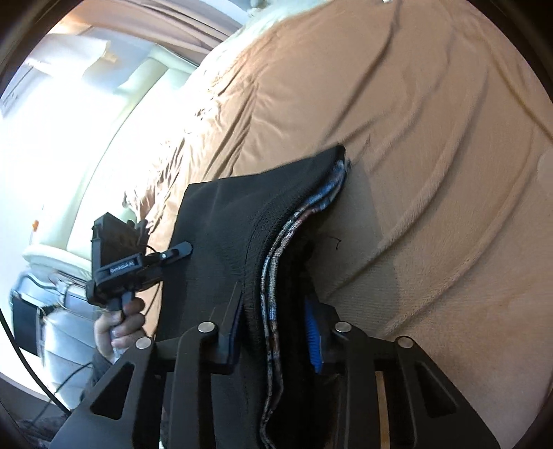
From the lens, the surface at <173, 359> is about 63 mm away.
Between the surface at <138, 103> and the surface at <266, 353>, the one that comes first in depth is the surface at <266, 353>.
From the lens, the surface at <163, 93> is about 985 mm away.
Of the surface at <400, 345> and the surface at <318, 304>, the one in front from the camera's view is the surface at <400, 345>.
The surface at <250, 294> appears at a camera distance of 94 mm.
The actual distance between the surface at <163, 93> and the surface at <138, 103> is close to 171 mm.
